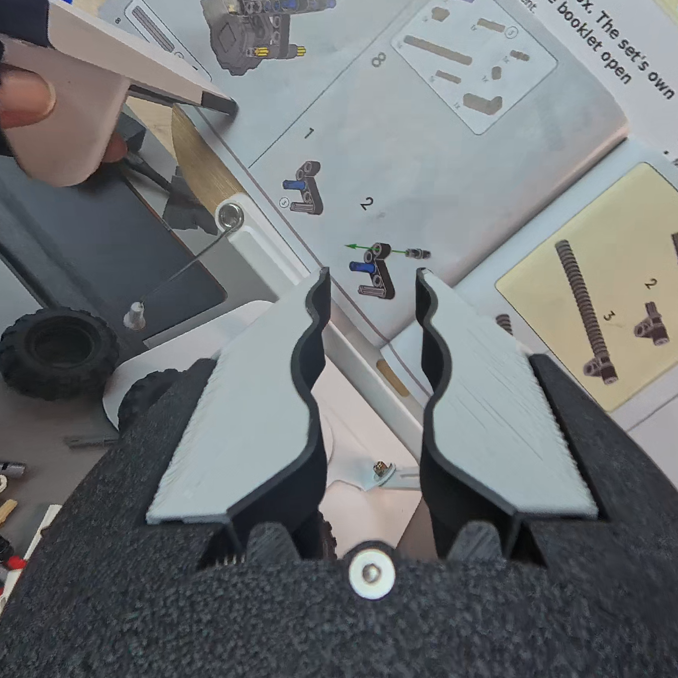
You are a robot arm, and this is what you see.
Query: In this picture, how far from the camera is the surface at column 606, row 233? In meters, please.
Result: About 0.139 meters
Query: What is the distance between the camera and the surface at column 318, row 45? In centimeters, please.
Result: About 15.5 centimeters
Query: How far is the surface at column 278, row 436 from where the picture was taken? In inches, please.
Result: About 3.0 inches
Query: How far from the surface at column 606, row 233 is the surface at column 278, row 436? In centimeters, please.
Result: About 13.9 centimeters
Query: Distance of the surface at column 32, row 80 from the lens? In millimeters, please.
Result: About 139 millimeters
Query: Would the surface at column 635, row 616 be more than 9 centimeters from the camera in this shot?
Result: No
